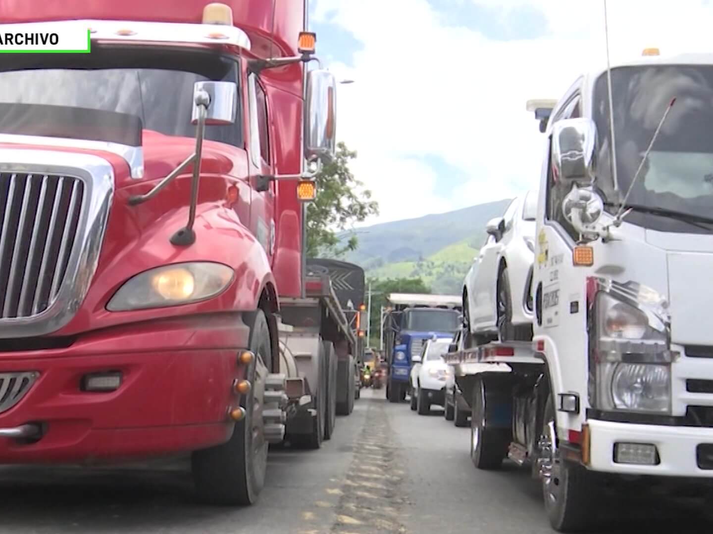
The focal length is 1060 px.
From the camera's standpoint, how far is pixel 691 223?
519 cm

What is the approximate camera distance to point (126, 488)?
7.32m

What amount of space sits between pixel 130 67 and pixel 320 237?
28.9 m

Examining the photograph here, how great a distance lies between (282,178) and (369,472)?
9.81ft

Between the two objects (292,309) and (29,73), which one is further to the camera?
(292,309)

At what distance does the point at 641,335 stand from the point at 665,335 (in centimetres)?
11

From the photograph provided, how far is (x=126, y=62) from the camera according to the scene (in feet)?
23.3

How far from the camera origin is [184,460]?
290 inches

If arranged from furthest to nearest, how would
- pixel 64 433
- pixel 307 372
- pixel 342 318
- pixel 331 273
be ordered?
pixel 331 273 → pixel 342 318 → pixel 307 372 → pixel 64 433

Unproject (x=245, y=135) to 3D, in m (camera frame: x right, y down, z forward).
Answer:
(-0.73, -0.87, 7.04)

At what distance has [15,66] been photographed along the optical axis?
7.13 m

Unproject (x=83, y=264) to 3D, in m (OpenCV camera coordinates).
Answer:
(-1.31, -0.01, 5.14)

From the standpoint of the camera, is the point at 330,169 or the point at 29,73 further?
the point at 330,169

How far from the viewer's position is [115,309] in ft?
16.9

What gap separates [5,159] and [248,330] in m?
1.54

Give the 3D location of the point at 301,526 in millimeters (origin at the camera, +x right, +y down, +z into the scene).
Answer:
(-304, 1436, 5873)

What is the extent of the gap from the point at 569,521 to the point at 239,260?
7.59 feet

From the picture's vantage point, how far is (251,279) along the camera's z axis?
5.87m

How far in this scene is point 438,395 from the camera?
20.1 m

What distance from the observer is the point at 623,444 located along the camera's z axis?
16.1 ft

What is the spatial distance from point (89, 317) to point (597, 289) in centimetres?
246

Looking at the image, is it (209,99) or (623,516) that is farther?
(623,516)

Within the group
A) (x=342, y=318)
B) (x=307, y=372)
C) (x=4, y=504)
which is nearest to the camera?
(x=4, y=504)
